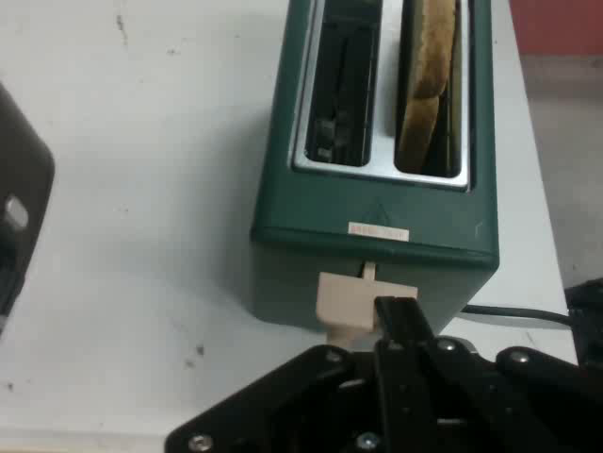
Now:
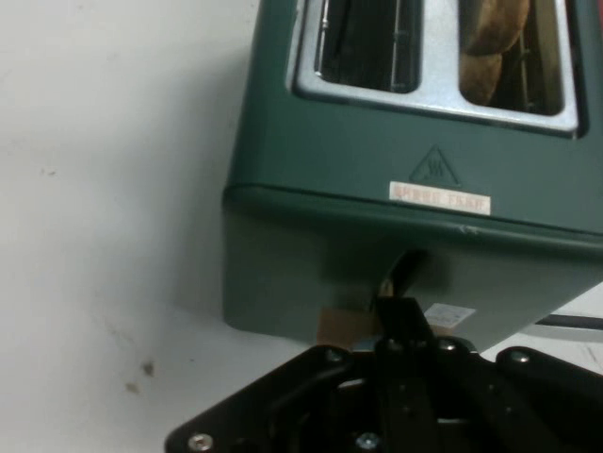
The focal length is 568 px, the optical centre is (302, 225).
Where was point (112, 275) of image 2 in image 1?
[172, 283]
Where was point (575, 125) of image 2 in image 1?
[466, 182]
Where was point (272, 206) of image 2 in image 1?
[279, 238]
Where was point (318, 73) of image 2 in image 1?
[307, 155]
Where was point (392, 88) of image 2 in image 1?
[355, 160]
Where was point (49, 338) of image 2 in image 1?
[130, 329]
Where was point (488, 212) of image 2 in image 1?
[407, 239]
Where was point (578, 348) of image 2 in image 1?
[519, 333]
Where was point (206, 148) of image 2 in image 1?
[238, 188]
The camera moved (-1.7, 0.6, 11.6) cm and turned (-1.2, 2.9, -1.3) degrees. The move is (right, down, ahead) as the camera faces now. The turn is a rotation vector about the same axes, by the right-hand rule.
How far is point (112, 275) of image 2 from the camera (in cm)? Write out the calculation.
In image 1: (172, 283)
Lens distortion: small
Corrected for the turn = (172, 283) rotated by (1.2, -2.9, 1.3) degrees = (140, 268)
Disparity in x = 140 - 112 = 28 px
Pixels from centre = 140 - 302 = -162 px
Depth = (focal length * move right - pixels from centre * move ahead) / disparity = (568 * (-1.7) - (-162) * 11.6) / 28 = (-965.6 - (-1879.2)) / 28 = 913.6 / 28 = 32.6 cm
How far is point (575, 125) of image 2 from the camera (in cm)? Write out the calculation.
In image 1: (466, 182)
Lens distortion: small
Corrected for the turn = (466, 182) rotated by (1.2, -2.9, 1.3) degrees = (437, 174)
Disparity in x = 437 - 575 = -138 px
Pixels from centre = 437 - 302 = 135 px
Depth = (focal length * move right - pixels from centre * move ahead) / disparity = (568 * (-1.7) - 135 * 11.6) / (-138) = (-965.6 - 1566) / (-138) = -2531.6 / (-138) = 18.3 cm
